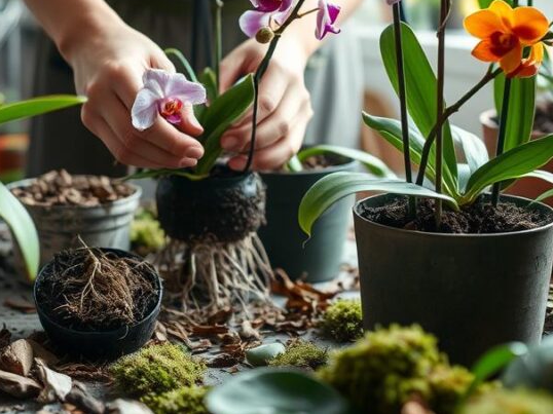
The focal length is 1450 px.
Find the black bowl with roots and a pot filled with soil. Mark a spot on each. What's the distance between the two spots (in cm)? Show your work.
Black bowl with roots: at (96, 336), depth ~ 101.7 cm
Pot filled with soil: at (456, 271), depth ~ 93.5 cm
Offset in the image plane ~ 24.8 cm
Depth offset = 101.7 - 93.5 = 8.2 cm
Distance = sqrt(offset in the image plane**2 + depth offset**2) = sqrt(24.8**2 + 8.2**2) = 26.1 cm
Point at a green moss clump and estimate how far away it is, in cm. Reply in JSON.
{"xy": [156, 371], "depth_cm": 98.1}
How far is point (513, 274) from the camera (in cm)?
94.3
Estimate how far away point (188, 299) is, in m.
1.160
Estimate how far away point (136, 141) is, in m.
1.090
